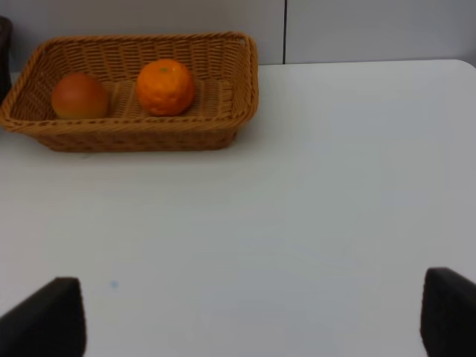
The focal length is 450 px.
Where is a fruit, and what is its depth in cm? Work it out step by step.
Position in the image: (166, 85)
Edge pixels: (136, 87), (194, 87)
Span in pixels = 194 - 136 = 58 px
Physical span ≈ 7.1 cm
Depth = focal length × physical span / span in pixels = 450 × 7.1 / 58 = 55.1 cm
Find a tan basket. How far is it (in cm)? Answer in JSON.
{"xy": [222, 59], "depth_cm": 62.9}
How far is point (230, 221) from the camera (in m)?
0.47
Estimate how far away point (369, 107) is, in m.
0.59
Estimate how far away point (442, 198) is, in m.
0.48
